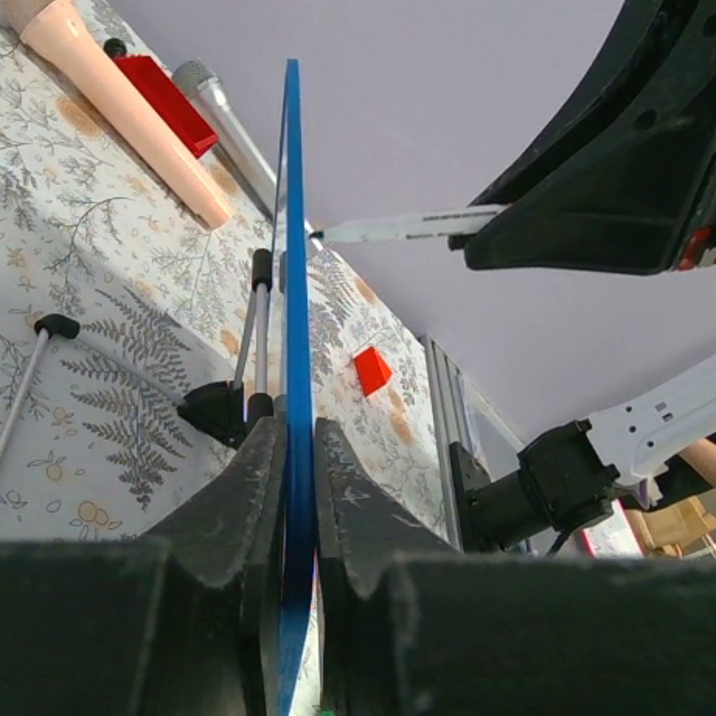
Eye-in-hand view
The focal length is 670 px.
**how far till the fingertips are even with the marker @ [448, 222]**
around 12.3 centimetres

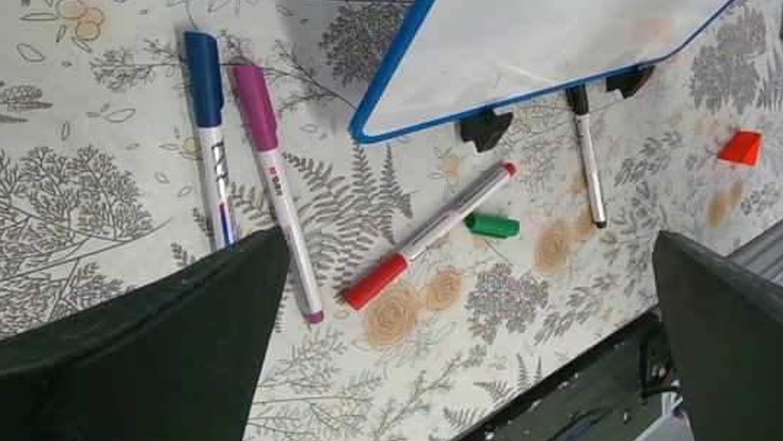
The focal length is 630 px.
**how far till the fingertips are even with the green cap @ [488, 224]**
around 15.3 centimetres

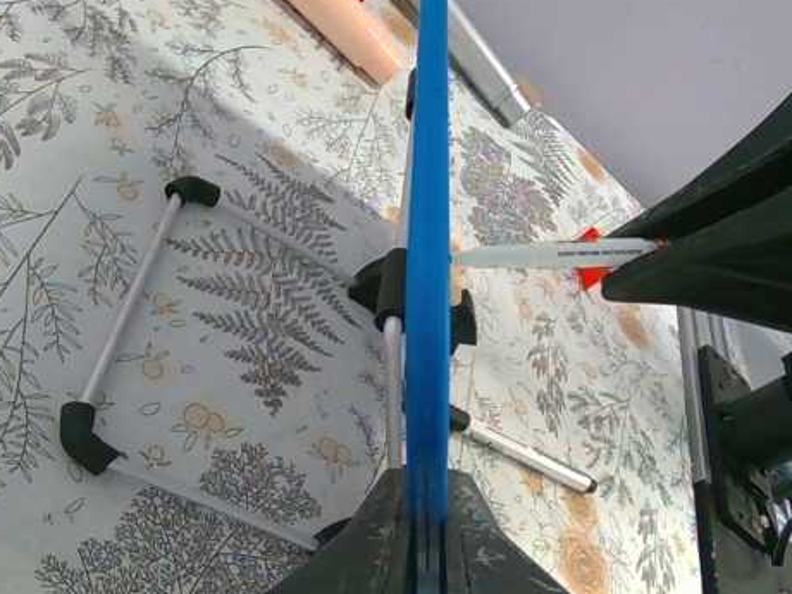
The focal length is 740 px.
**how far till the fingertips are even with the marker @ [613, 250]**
around 13.3 centimetres

